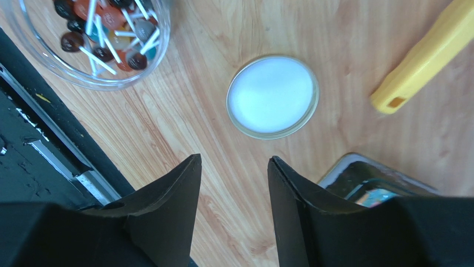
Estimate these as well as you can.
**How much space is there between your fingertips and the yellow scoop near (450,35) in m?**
0.183 m.

